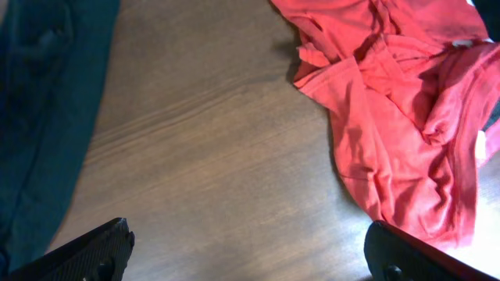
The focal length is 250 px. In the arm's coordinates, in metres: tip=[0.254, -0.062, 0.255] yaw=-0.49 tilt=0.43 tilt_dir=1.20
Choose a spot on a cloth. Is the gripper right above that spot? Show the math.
Cloth: at (56, 31)
Going straight down, the gripper lands at: (259, 163)
Gap right in the picture ≈ -0.289 m
Gap up in the picture ≈ 0.188 m
Picture right, in the arm's axes = (cos(yaw), sin(yaw)) = (cos(-0.49), sin(-0.49)) = (0.882, -0.471)
Picture up, in the arm's axes = (-sin(yaw), cos(yaw)) = (0.471, 0.882)
Move = gap right · picture right + gap up · picture up = -0.289 · (0.882, -0.471) + 0.188 · (0.471, 0.882) = (-0.166, 0.302) m
Target = tip + move = (0.254, -0.062) + (-0.166, 0.302) = (0.088, 0.240) m
Length of the move = √((-0.166)² + 0.302²) = 0.345 m
Lined up (within 0.02 m)? 0.345 ≥ 0.02, so no
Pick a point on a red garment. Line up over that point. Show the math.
Red garment: at (407, 88)
Going straight down, the gripper lands at: (259, 163)
Gap right in the picture ≈ 0.185 m
Gap up in the picture ≈ 0.100 m
Picture right, in the arm's axes = (cos(yaw), sin(yaw)) = (cos(-0.49), sin(-0.49)) = (0.882, -0.471)
Picture up, in the arm's axes = (-sin(yaw), cos(yaw)) = (0.471, 0.882)
Move = gap right · picture right + gap up · picture up = 0.185 · (0.882, -0.471) + 0.100 · (0.471, 0.882) = (0.210, 0.001) m
Target = tip + move = (0.254, -0.062) + (0.210, 0.001) = (0.464, -0.061) m
Length of the move = √(0.210² + 0.001²) = 0.210 m
Lined up already (within 0.02 m)? 0.210 ≥ 0.02, so no
